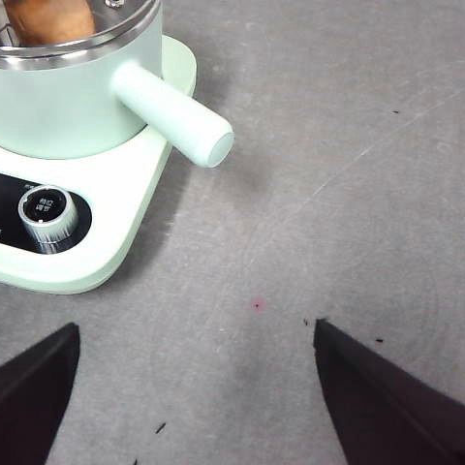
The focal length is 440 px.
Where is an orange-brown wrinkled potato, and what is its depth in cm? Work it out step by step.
Location: (50, 17)
Edge pixels: (13, 23), (94, 23)
Size in pixels = 94 − 13 = 81 px
Real size ≈ 5.4 cm
Distance from the camera = focal length × real size ÷ size in pixels = 440 × 5.4 ÷ 81 = 29.3 cm
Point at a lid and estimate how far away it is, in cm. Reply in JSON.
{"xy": [73, 44], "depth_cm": 24.8}
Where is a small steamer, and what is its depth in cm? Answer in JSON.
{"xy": [52, 108], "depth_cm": 27.8}
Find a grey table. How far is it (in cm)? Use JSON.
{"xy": [363, 194], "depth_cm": 38.5}
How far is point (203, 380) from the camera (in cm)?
29.6
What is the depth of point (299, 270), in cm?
34.3
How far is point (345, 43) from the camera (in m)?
0.496
